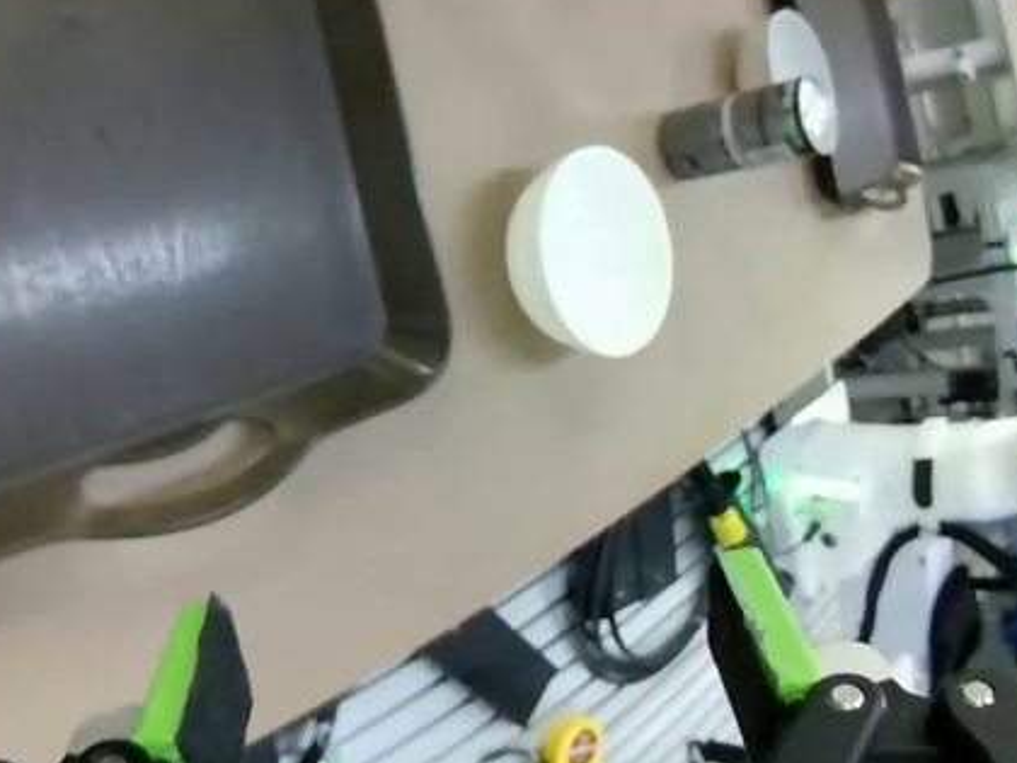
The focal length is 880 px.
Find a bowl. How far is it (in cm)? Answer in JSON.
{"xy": [592, 260], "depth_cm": 45.1}
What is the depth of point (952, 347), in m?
2.689
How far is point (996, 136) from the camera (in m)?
2.416
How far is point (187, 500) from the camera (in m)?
0.309
